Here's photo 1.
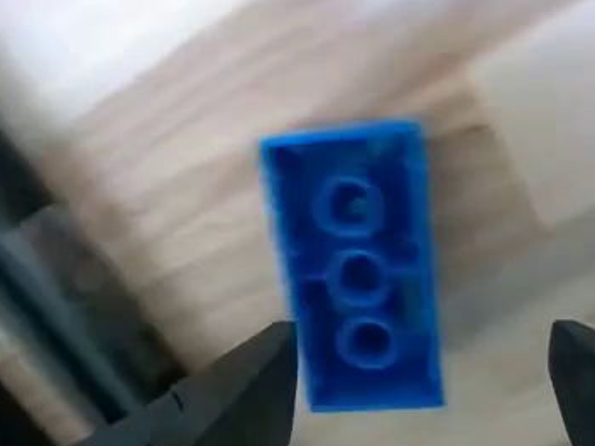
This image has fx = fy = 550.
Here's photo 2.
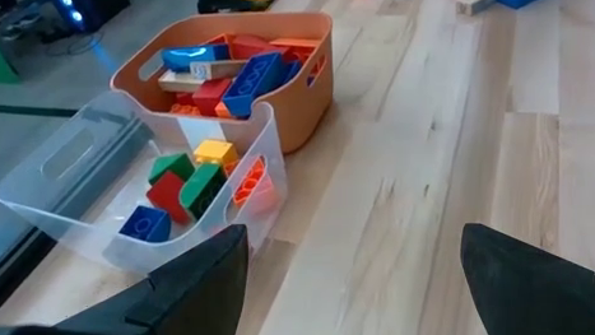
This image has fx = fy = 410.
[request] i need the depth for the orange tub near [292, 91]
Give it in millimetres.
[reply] 354 mm
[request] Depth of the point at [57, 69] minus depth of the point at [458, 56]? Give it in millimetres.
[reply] 2728 mm
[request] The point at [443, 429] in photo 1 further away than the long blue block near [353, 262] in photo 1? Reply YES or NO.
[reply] YES
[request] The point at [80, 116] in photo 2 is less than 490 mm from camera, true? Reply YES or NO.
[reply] YES
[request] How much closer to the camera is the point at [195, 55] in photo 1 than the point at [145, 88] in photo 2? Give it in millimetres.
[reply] 304 mm
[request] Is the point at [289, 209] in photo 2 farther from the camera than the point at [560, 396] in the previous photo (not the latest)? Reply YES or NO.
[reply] YES
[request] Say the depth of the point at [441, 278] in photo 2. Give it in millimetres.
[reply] 270 mm
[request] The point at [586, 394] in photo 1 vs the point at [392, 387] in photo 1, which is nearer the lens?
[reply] The point at [586, 394] in photo 1
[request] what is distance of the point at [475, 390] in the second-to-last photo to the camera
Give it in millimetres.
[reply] 147 mm
